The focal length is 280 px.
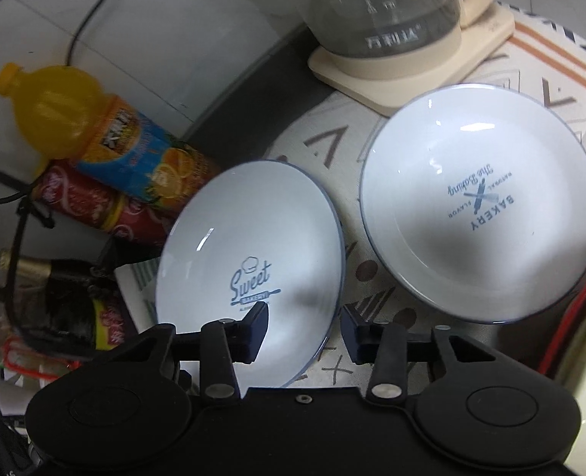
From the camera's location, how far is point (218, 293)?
10.37 inches

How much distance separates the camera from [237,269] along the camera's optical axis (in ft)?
0.861

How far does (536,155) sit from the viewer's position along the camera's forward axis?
0.482 feet

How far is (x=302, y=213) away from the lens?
21.9 centimetres

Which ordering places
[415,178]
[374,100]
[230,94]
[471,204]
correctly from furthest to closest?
[230,94] → [374,100] → [415,178] → [471,204]

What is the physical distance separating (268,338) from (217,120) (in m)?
0.251

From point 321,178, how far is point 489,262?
15.4cm

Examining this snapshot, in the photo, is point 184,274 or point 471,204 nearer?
point 471,204

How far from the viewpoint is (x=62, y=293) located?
218 mm

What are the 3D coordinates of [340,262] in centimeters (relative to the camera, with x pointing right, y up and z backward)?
(3.1, -1.6, -18.7)

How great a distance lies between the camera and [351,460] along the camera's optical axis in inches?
1.45

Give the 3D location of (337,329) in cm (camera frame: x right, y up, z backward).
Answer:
(3.2, -6.7, -19.8)

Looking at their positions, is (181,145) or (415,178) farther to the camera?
(181,145)

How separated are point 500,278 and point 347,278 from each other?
0.368 feet

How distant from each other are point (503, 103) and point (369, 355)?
7.97 inches

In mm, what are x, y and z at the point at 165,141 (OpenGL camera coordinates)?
(-124, 93, -245)

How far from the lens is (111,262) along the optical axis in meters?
0.299

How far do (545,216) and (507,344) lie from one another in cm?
9.2

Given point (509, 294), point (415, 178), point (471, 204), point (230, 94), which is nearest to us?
point (509, 294)

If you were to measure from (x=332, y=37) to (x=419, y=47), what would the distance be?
72mm

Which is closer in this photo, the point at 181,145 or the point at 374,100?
the point at 374,100

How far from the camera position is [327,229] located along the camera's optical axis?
0.644 feet

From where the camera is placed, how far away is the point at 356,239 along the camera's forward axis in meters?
0.213
